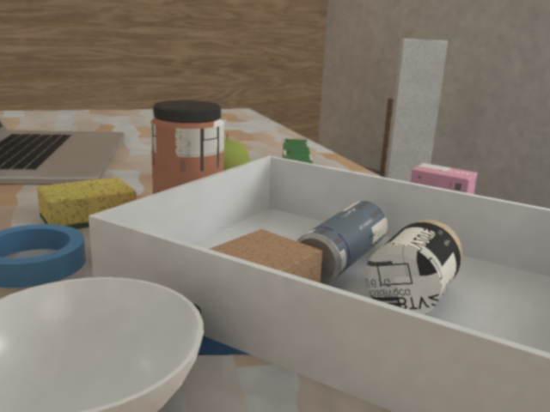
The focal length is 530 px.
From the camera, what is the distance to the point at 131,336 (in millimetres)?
401

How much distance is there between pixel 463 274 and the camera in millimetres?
560

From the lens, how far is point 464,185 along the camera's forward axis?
2.269 ft

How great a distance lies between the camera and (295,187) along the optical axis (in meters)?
0.703

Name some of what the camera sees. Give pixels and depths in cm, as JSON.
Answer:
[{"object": "can", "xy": [346, 237], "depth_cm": 52.4}, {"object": "jar", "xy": [415, 266], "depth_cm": 44.3}]

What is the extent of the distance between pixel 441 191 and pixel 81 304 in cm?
39.8

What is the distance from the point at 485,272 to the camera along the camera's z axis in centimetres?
56.6

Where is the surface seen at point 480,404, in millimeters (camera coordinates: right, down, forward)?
(126, 122, 323)

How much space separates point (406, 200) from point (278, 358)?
0.298 metres

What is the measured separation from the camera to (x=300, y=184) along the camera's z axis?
698 mm

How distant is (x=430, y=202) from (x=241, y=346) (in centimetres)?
30.4

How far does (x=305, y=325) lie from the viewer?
0.379m

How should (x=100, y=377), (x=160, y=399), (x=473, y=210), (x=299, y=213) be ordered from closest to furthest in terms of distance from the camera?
(x=160, y=399) → (x=100, y=377) → (x=473, y=210) → (x=299, y=213)

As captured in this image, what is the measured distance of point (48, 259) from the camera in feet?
1.659

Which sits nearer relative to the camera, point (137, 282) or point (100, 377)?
point (100, 377)

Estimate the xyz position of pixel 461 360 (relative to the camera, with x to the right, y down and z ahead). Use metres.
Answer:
(0.114, 0.094, 0.323)

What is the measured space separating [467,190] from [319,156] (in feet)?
1.320

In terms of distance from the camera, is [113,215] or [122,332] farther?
[113,215]
